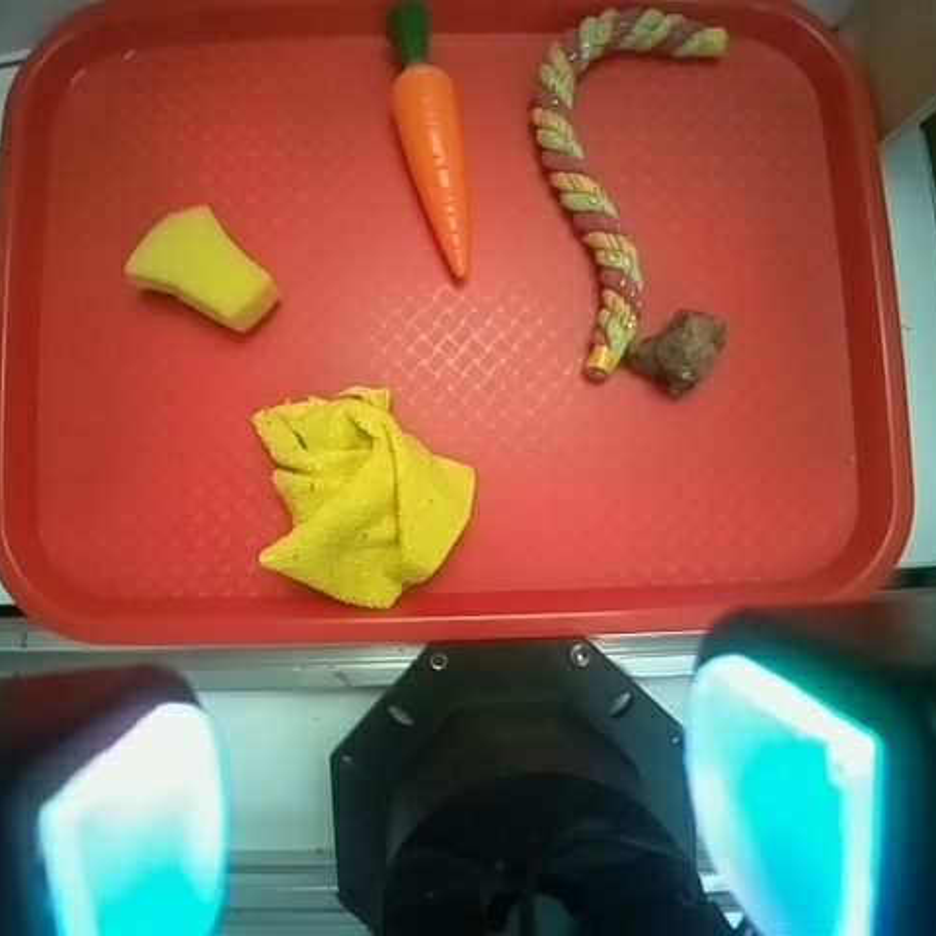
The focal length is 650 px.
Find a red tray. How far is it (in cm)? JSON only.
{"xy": [47, 117], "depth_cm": 28.2}
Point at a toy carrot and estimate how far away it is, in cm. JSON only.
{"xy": [429, 147], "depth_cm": 27.4}
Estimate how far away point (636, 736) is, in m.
0.257
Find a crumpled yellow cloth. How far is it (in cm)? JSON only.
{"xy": [363, 496], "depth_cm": 24.5}
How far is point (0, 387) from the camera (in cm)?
26.5
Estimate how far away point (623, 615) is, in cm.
27.2
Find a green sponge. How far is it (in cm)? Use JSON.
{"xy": [201, 272], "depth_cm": 25.6}
